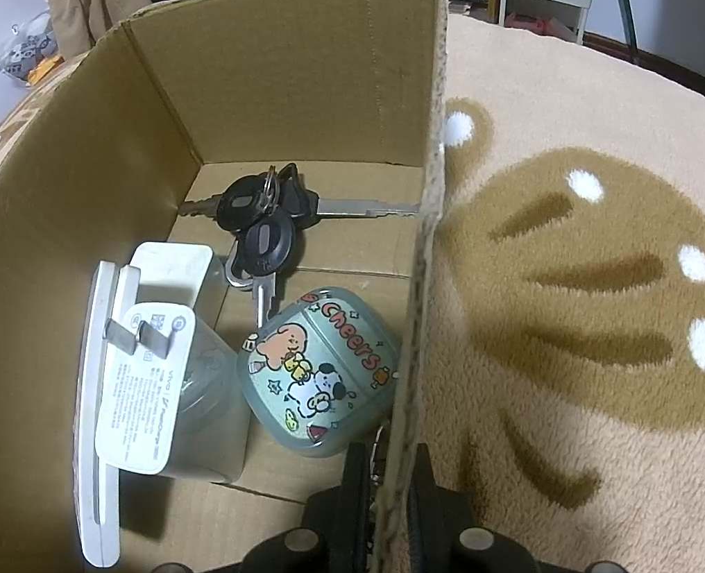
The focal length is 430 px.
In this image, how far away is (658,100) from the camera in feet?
0.833

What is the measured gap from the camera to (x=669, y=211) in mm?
189

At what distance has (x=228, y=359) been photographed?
0.147 meters

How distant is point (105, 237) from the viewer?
0.172m

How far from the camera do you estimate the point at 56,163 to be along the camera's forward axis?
0.136 metres

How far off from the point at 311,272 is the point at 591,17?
126.8 centimetres

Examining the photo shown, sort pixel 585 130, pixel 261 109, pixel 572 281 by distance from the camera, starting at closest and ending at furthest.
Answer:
pixel 572 281
pixel 261 109
pixel 585 130

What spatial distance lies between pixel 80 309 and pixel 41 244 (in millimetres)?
36

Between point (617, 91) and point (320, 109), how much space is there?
23.3 cm

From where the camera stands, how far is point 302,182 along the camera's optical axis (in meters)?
0.221

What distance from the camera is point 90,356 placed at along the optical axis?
0.119m

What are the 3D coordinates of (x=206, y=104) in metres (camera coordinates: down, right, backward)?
(-0.095, -0.075, -0.199)

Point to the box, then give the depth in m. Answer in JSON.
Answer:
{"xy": [276, 94], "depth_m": 0.190}

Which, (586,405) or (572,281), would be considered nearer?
(586,405)

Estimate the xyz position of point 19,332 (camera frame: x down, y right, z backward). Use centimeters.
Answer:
(1.2, -12.6, -12.5)

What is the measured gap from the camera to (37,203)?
0.425 feet

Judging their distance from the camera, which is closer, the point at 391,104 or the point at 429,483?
the point at 429,483

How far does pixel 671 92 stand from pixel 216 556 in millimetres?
445
